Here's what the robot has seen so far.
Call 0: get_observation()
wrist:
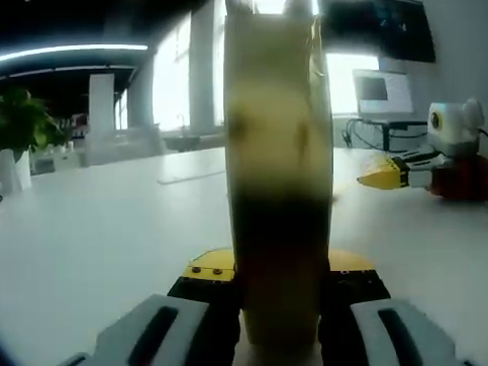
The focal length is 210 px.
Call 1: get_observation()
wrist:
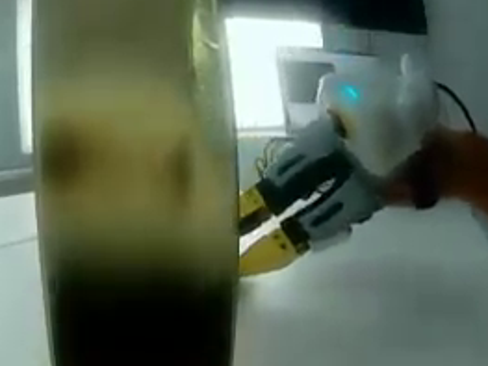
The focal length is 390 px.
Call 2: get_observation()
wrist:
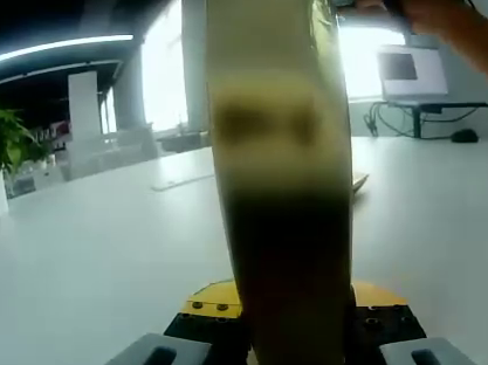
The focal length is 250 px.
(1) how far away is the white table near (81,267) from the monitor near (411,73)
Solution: 41.7 inches
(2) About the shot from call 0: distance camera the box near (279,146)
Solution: 2.8 inches
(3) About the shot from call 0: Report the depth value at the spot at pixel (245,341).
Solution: 3.8 inches
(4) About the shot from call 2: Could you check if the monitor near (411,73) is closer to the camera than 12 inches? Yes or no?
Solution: no
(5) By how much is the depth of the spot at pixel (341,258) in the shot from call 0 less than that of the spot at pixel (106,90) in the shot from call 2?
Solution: 186.2 inches
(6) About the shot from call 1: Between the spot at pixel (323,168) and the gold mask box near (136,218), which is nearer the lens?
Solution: the gold mask box near (136,218)
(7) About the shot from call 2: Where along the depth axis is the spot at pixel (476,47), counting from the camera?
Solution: 5.6 inches
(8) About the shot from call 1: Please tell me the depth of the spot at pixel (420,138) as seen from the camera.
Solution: 9.5 inches
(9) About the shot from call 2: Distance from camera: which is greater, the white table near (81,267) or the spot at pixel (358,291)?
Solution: the white table near (81,267)
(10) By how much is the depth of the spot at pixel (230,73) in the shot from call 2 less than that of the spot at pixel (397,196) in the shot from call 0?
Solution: 8.5 inches
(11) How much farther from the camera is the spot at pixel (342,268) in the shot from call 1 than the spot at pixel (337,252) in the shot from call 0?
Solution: 11.3 inches
